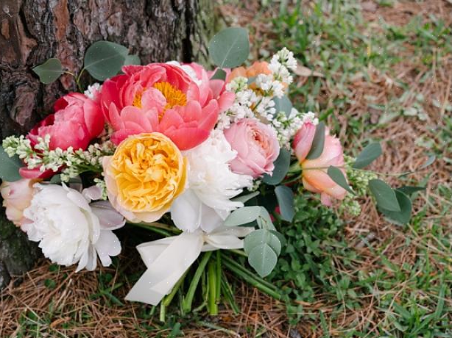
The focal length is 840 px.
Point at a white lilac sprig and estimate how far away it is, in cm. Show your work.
Location: (59, 156)
Opposite edges: (4, 149), (112, 153)
Size in pixels = sqrt((112 - 4)^2 + (153 - 149)^2) = 108 px
Physical size ≈ 11.2 cm
Distance = focal length * physical size / size in pixels = 840 * 11.2 / 108 = 87.1 cm
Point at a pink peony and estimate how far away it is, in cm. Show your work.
Location: (162, 104)
Opposite edges: (100, 97), (221, 110)
Size in pixels = sqrt((221 - 100)^2 + (110 - 97)^2) = 122 px
Physical size ≈ 12.3 cm
Distance = focal length * physical size / size in pixels = 840 * 12.3 / 122 = 84.7 cm
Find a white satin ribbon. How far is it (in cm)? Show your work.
Location: (178, 259)
Opposite edges: (125, 297), (253, 228)
Size in pixels = sqrt((253 - 125)^2 + (297 - 228)^2) = 145 px
Physical size ≈ 16.5 cm
Distance = focal length * physical size / size in pixels = 840 * 16.5 / 145 = 95.6 cm
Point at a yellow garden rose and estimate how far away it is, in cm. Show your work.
Location: (144, 176)
Opposite edges: (129, 220), (160, 133)
Size in pixels = sqrt((160 - 129)^2 + (220 - 133)^2) = 92 px
Physical size ≈ 9.1 cm
Distance = focal length * physical size / size in pixels = 840 * 9.1 / 92 = 83.1 cm
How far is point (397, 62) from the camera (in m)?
1.26
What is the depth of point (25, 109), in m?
0.93
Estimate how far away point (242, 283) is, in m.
1.02
